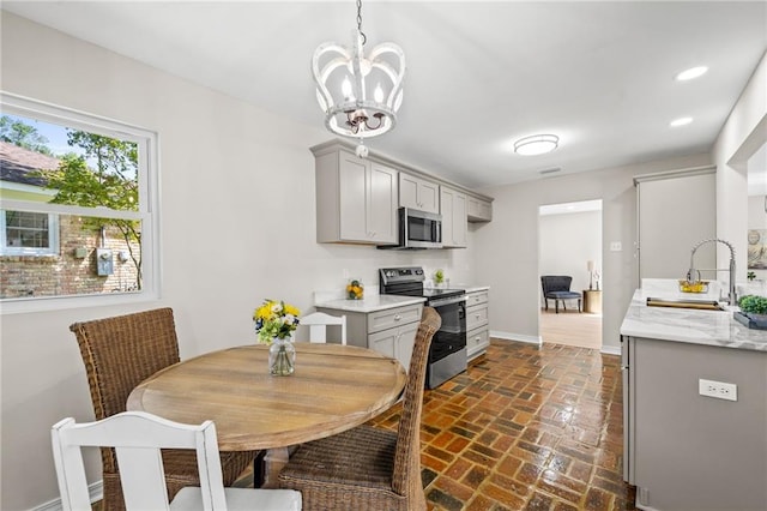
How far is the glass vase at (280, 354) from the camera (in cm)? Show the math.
Opposite edges: (282, 338), (282, 376)
Actual size ≈ 16.7 cm
Size in pixels = 376 - 338 = 38 px
Focal length ≈ 330 px
Depth = focal length · actual size / size in pixels = 330 · 16.7 / 38 = 145.0 cm
